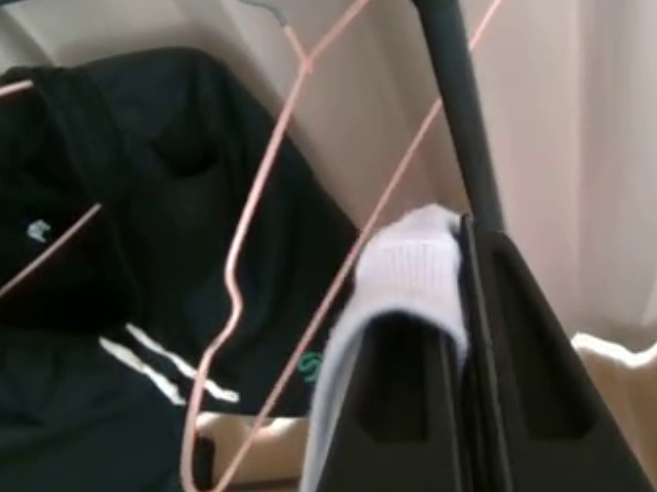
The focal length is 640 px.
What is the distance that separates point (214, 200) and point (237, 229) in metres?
0.04

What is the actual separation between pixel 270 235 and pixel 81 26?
0.26m

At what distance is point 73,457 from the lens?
0.63 meters

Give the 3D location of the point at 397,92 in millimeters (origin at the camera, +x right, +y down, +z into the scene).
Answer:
(80, -172, 724)

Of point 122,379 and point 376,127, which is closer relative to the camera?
point 122,379

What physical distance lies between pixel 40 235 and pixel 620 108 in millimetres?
620

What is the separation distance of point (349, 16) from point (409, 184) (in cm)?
29.7

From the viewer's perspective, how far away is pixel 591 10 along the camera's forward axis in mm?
627

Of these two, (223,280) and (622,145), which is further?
(622,145)

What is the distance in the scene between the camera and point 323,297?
741 mm

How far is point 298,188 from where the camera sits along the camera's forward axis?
665 millimetres

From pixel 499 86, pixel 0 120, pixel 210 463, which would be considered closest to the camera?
pixel 0 120

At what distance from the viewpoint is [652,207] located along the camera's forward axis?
85.0 cm

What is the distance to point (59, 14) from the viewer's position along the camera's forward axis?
614mm

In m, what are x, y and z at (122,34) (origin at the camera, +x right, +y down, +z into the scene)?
(-0.189, -0.197, 0.628)

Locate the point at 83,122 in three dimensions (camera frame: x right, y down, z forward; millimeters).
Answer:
(-179, -91, 500)

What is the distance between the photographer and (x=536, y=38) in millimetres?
637

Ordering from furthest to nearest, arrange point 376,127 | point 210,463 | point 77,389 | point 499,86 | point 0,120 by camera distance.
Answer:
1. point 210,463
2. point 376,127
3. point 499,86
4. point 77,389
5. point 0,120

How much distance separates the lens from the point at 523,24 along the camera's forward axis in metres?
0.61

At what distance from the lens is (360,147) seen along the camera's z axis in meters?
0.78

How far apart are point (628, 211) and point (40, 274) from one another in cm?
74.4

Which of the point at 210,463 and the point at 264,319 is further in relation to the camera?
the point at 210,463

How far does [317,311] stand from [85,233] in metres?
0.28
